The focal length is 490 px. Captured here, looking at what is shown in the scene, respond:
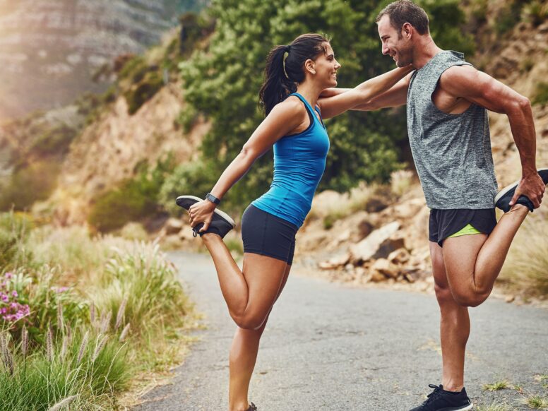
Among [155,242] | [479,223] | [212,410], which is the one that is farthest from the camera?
[155,242]

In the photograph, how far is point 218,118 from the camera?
16.1m

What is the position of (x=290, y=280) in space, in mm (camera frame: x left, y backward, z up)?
(-320, -9222, -1429)

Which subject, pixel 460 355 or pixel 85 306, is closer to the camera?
pixel 460 355

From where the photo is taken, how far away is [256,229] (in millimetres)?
2505

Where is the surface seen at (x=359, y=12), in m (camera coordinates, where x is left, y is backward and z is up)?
(-2.49, -13.98, 5.61)

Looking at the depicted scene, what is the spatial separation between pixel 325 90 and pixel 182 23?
27.6m

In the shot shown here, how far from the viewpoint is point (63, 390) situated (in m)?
2.77

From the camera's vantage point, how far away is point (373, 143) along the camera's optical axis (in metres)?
13.7

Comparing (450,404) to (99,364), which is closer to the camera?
(450,404)

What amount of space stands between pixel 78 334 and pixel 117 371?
2.09 feet

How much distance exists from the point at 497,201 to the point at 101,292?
4030 mm

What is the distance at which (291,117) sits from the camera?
8.24 ft

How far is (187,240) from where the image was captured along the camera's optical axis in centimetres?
1696

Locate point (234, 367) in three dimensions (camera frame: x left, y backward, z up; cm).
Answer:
(21, -258, -86)

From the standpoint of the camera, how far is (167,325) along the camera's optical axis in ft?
17.4

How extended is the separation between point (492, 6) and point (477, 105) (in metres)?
15.7

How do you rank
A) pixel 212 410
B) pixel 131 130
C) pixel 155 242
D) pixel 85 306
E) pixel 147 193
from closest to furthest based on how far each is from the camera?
pixel 212 410 → pixel 85 306 → pixel 155 242 → pixel 147 193 → pixel 131 130

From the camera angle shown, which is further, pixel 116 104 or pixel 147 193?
pixel 116 104

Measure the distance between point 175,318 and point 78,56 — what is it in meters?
82.2

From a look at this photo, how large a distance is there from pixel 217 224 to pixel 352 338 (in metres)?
2.68

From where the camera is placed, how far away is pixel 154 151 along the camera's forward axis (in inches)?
1025

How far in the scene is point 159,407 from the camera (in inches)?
128
